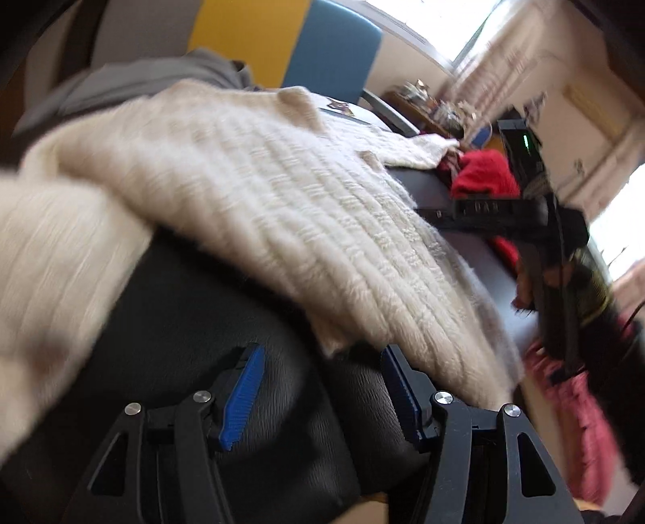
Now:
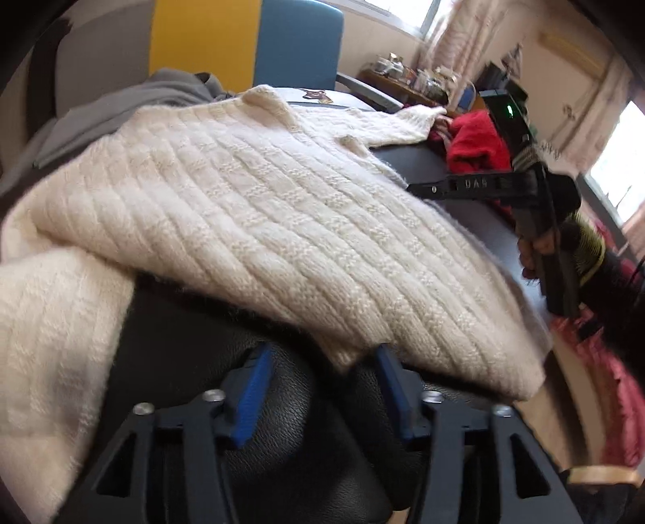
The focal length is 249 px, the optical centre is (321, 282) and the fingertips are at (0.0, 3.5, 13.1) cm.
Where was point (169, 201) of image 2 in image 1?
[201, 167]
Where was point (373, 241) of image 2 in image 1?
[375, 244]
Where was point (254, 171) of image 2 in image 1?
[282, 161]
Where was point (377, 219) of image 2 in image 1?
[382, 226]
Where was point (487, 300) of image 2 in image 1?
[469, 318]
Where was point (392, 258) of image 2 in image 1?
[390, 263]
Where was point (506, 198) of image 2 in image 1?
[512, 228]
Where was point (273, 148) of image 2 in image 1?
[300, 145]
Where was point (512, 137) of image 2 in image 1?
[525, 168]
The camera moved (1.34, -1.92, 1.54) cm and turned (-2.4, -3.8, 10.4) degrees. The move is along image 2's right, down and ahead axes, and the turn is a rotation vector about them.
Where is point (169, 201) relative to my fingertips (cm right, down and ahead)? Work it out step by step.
In image 1: (201, 167)
Lens distortion: too large to triangulate
Depth by eye: about 12.8 cm
Right of the camera: about -9.4 cm
Down from the camera: about -5.0 cm
Offset = (right, down, depth) - fingertips = (-9.4, -5.0, 12.8) - (0.0, 3.5, 13.1) = (-9.4, -8.5, -0.3) cm
Between the fingers? no
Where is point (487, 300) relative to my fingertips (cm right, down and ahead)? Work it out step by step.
In image 1: (469, 318)
Lens distortion: too large to triangulate
Depth by eye: about 16.4 cm
Right of the camera: about 13.1 cm
Down from the camera: about 1.4 cm
Offset = (right, down, depth) - fingertips = (13.1, 1.4, 16.4) - (0.0, 3.5, 13.1) = (13.1, -2.1, 3.3) cm
Between the fingers? no
